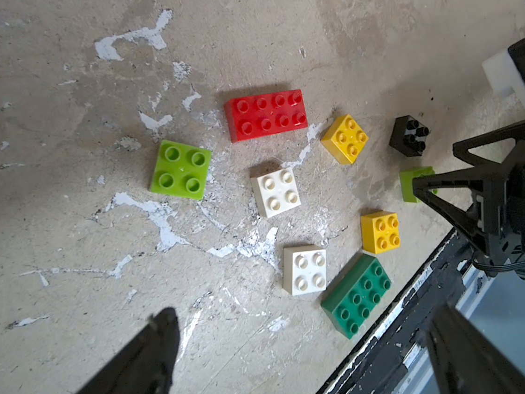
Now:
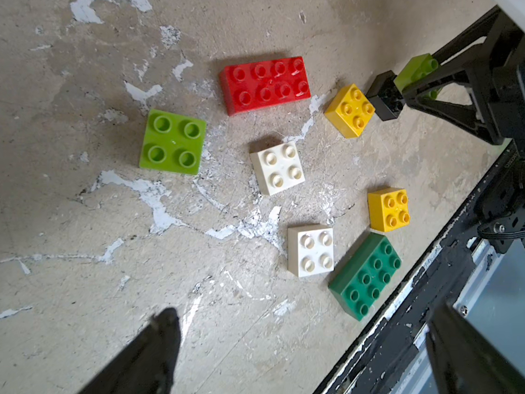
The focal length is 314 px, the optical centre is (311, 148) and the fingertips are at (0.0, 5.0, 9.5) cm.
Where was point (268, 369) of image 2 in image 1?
[261, 383]
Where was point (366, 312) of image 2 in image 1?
[356, 331]
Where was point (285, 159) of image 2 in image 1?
[283, 184]
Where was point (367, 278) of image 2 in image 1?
[358, 298]
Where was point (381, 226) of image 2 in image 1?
[372, 248]
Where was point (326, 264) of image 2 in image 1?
[319, 283]
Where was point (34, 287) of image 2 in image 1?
[51, 298]
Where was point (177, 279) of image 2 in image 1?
[180, 293]
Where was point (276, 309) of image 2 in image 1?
[271, 325]
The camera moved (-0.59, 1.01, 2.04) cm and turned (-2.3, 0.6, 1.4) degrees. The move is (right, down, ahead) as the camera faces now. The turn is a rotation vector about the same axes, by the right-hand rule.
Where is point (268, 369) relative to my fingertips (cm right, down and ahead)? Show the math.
Match in image 1: (261, 383)
Lens distortion: small
With the camera's turn undone = (261, 383) rotated by (2.3, -0.6, -1.4) degrees = (265, 365)
Shift in y = 365 − 369 = -4 px, too small to triangulate
Estimated depth ≈ 24.2 cm
Right of the camera ≈ -3.3 cm
Down from the camera ≈ 16.0 cm
From the fingertips = (right, down, depth) − fingertips = (-3.3, 16.0, 24.2) − (0.0, 5.0, 9.5) = (-3.3, 11.0, 14.7) cm
If I closed now, would that point be between the fingertips? no
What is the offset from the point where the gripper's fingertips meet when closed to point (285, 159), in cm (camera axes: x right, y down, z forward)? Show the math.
Match in image 1: (283, 184)
Lens distortion: small, but non-square pixels can throw off triangulation
Estimated depth ≈ 23.8 cm
Right of the camera = (x − centre x) × depth / focal length = (285 − 311) × 23.8 / 314 = -2.0 cm
Down from the camera = (y − centre y) × depth / focal length = (159 − 148) × 23.8 / 314 = 0.8 cm
From the fingertips = (right, down, depth) − fingertips = (-2.0, 0.8, 23.8) − (0.0, 5.0, 9.5) = (-2.0, -4.2, 14.3) cm
If I closed now, would that point be between the fingertips? no
